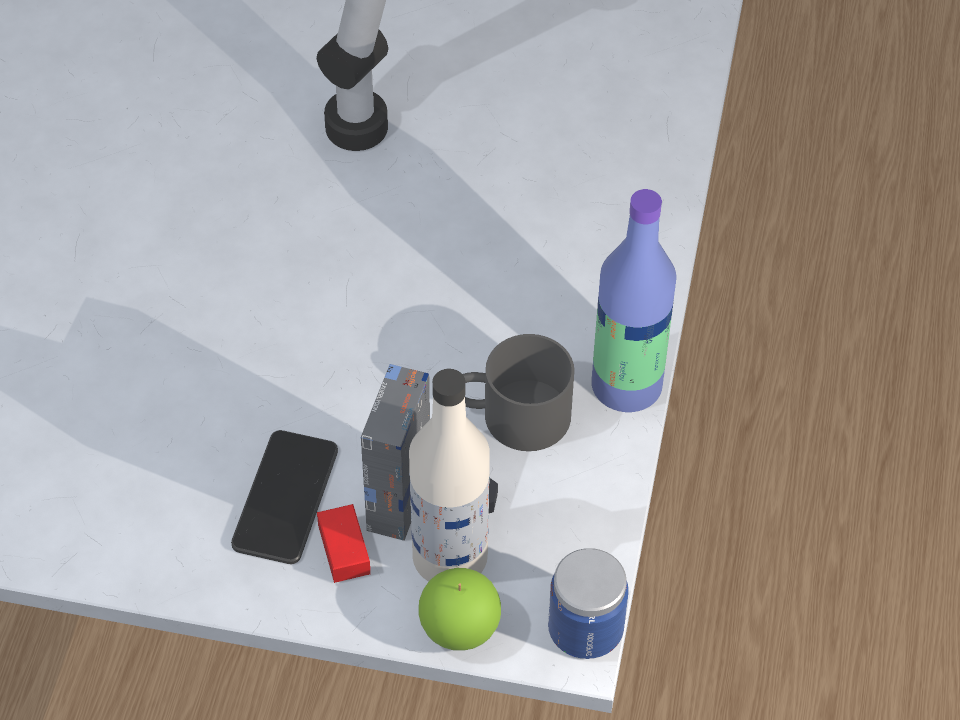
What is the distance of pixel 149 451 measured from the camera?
231.7 cm

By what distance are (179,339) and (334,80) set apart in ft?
1.118

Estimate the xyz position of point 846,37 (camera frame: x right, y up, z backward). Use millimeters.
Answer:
(635, 558, -3856)

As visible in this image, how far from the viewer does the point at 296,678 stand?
312.1 centimetres

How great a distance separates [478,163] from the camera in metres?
2.552

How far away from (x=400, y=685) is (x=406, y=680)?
11mm

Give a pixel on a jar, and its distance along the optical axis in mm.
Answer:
(588,603), 2104 mm

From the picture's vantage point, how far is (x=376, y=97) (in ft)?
8.410

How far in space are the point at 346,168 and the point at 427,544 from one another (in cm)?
55.7

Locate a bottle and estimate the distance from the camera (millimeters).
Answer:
[449, 484], 2072 millimeters

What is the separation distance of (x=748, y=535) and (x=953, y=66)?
1029 mm

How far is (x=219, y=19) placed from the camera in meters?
2.683

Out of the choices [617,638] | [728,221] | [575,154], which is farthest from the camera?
[728,221]

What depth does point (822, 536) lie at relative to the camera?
3.263 metres

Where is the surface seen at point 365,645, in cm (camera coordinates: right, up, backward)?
(-11.2, -28.0, -218.5)

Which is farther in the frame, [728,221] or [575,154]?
[728,221]

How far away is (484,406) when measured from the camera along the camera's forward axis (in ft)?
7.633

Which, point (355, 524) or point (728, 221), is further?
point (728, 221)

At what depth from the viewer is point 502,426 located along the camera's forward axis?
2300mm
